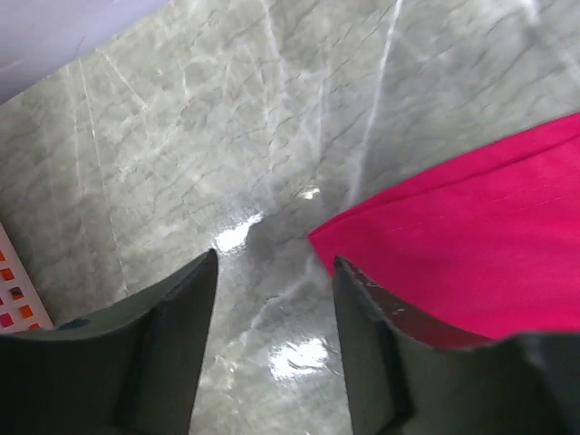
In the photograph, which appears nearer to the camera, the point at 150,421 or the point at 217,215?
the point at 150,421

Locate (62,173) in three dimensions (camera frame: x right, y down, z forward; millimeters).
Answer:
(-123, -25, 191)

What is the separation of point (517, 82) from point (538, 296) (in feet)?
0.324

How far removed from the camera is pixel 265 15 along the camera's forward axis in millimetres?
167

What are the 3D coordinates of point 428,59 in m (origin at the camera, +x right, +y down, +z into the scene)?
(0.064, -0.073, 0.160)

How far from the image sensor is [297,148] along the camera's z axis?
0.173 metres

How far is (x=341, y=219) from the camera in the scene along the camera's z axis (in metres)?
0.174

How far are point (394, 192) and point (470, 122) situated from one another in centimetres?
4.6

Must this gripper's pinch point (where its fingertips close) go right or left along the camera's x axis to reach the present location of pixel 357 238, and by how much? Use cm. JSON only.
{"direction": "right", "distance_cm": 4.0}

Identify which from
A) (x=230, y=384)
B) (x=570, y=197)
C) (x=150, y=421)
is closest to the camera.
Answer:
(x=150, y=421)

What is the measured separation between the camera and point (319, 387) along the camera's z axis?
187 mm

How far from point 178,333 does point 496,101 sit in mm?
162

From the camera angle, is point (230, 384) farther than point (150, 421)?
Yes

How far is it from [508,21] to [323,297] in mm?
152

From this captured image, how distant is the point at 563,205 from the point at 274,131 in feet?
0.442

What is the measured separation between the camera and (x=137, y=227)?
0.189 metres

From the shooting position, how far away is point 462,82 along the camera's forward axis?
6.29 inches

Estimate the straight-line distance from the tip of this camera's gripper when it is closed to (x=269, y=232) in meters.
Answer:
0.033

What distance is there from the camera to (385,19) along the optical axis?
0.527 ft

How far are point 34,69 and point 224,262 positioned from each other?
0.145 meters

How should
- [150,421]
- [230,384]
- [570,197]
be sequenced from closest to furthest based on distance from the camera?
[150,421], [570,197], [230,384]

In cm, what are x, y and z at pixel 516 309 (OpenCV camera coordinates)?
(10.8, 4.3, 16.6)

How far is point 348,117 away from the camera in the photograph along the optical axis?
16.8cm

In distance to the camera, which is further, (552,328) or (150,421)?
(552,328)

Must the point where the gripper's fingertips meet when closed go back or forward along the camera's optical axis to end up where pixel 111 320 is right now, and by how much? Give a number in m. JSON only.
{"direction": "back", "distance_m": 0.072}

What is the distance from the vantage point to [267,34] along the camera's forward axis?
16.8 cm

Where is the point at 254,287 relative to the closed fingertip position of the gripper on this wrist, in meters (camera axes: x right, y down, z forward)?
(-0.012, 0.018, 0.035)
